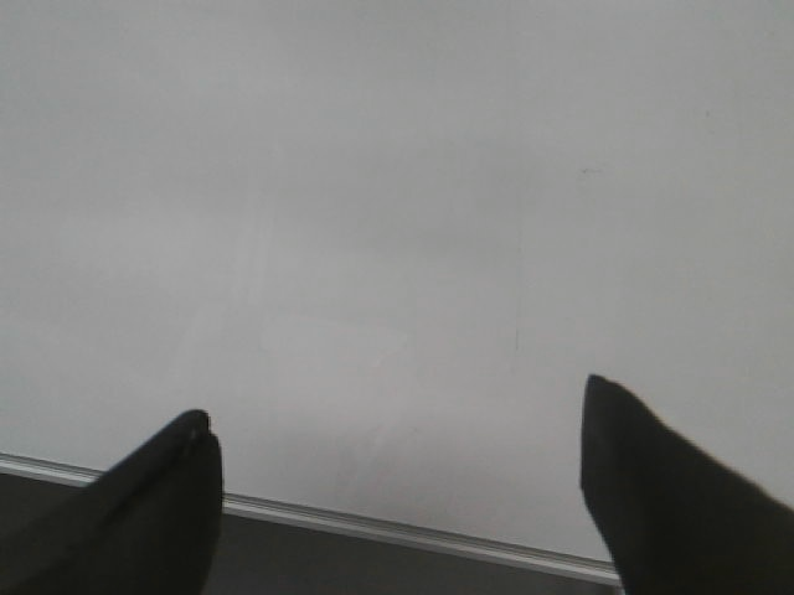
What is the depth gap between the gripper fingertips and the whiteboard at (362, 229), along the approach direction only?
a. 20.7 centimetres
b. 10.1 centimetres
a.
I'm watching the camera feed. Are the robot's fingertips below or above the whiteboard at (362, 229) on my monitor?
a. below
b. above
a.
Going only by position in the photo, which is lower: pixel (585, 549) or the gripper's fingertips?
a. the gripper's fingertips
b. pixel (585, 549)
b.
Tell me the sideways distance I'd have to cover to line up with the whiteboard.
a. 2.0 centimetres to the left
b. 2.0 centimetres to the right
a.
